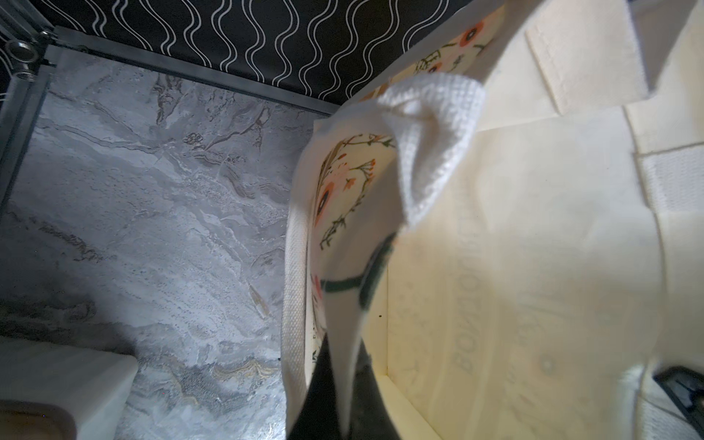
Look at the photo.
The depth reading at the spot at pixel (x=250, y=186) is 36.6 centimetres.
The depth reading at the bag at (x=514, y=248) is 20.8 centimetres.
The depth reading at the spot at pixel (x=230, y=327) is 32.9 centimetres.
